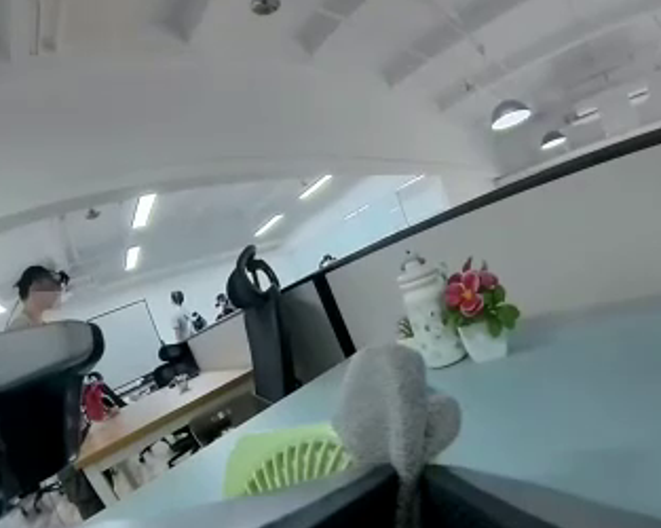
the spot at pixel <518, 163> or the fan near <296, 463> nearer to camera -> The fan near <296, 463>.
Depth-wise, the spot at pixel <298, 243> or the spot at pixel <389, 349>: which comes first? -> The spot at pixel <389, 349>.
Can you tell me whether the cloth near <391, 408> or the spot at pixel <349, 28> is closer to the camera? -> The cloth near <391, 408>.
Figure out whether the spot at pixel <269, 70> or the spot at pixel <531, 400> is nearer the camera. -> The spot at pixel <531, 400>.
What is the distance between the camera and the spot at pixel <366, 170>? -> Approximately 3.82 m.
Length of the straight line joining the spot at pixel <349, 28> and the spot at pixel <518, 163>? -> Approximately 3.87 m.
